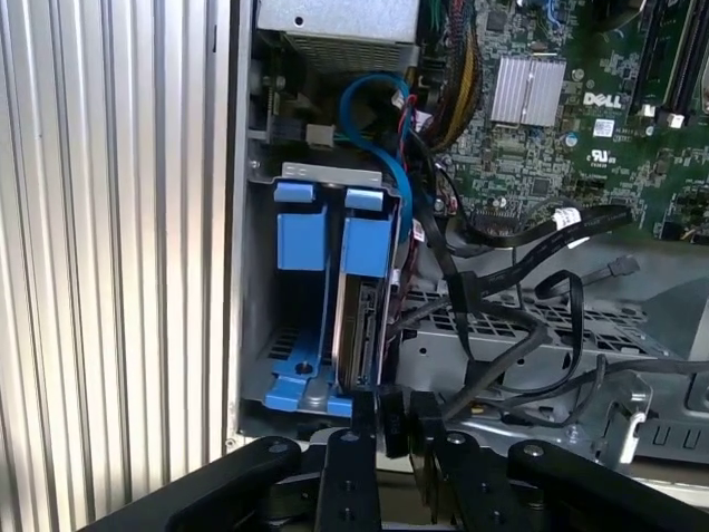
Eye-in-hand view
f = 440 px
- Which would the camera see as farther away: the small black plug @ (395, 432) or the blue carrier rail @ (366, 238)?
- The blue carrier rail
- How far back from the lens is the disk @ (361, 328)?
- 21.7 cm
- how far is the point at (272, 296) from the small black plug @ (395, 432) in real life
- 15.1 cm
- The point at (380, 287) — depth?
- 21.2 cm
